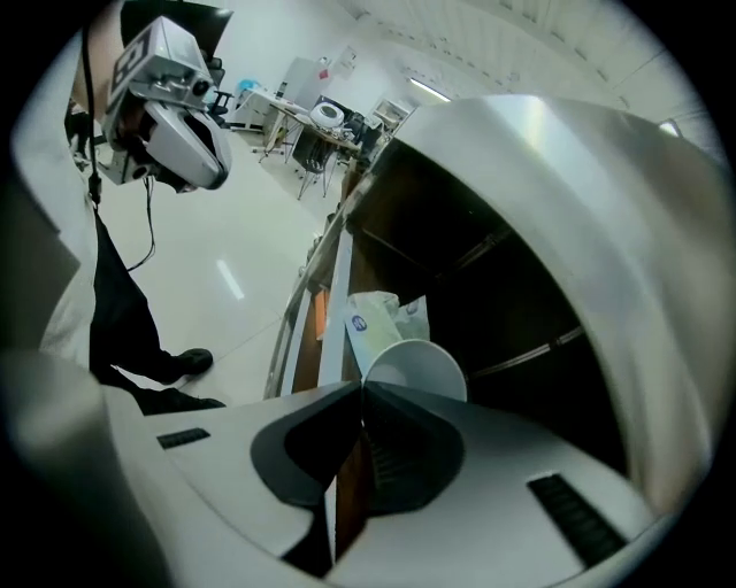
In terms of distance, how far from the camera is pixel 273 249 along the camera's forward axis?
1203 millimetres

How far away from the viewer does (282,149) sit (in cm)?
214.2

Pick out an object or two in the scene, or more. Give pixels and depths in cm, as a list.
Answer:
- white paper cup (415, 365): 12.9 cm

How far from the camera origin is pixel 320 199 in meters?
1.938

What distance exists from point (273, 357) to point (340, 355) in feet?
2.325

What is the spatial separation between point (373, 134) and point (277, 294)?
9.910ft

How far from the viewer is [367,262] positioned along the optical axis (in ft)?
1.333

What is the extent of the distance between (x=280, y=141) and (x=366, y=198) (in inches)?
114.73

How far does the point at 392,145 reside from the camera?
0.979 feet

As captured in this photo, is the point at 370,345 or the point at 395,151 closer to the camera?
the point at 370,345

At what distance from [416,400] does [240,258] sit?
1.311m

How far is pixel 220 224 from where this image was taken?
102.5 cm

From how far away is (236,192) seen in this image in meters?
1.260

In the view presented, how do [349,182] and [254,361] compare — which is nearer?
[349,182]

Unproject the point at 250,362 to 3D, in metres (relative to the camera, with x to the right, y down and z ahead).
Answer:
(-0.588, 0.345, 0.746)

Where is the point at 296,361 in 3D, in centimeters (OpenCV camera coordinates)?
(-20.4, 19.4, 46.1)

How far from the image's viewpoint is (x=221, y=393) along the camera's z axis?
1.931 ft

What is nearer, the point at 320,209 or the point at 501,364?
the point at 501,364
